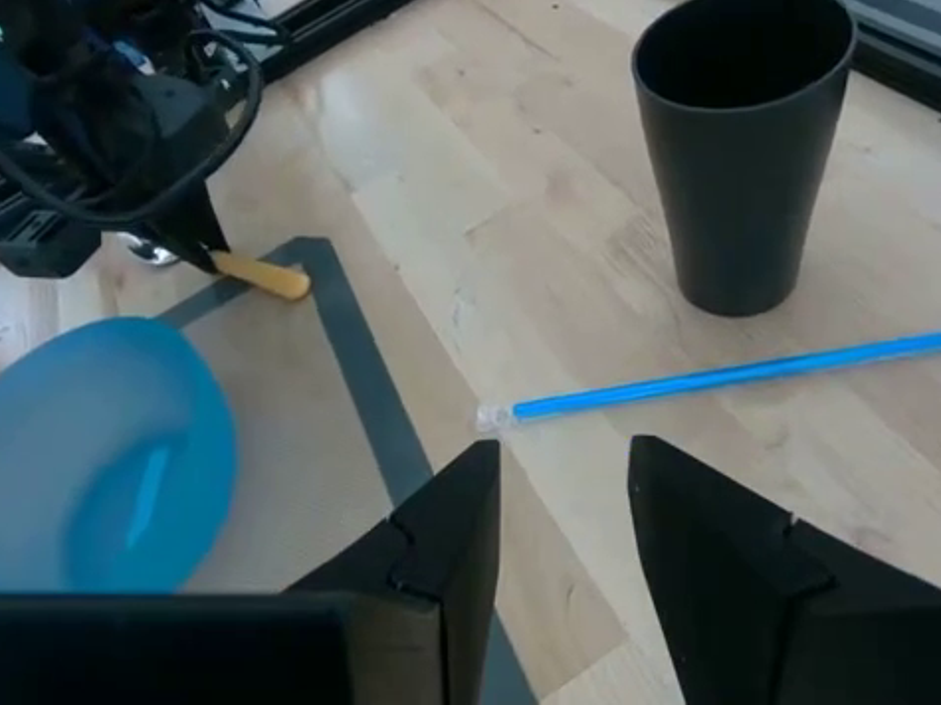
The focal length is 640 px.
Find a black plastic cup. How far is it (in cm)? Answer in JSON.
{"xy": [741, 58], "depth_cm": 26.5}
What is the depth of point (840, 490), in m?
0.259
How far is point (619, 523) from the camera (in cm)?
27.7
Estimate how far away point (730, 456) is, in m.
0.280
